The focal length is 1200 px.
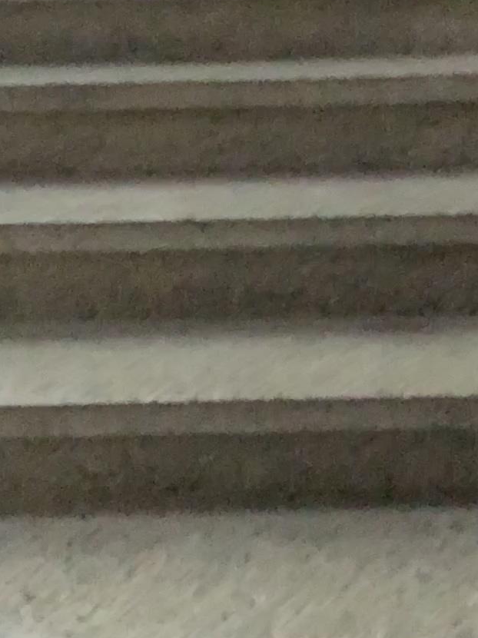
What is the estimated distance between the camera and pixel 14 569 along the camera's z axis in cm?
139

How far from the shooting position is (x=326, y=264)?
1.72m

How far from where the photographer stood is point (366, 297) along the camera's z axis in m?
1.73

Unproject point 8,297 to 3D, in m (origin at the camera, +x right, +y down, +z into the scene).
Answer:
(-0.34, -0.03, 1.77)

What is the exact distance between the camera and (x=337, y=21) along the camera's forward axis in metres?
2.20

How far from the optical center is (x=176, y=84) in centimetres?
200

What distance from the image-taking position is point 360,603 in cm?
129

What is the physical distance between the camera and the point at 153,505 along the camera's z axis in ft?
4.96

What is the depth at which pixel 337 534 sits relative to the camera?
56.7 inches

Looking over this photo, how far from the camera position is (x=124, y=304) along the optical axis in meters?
1.75
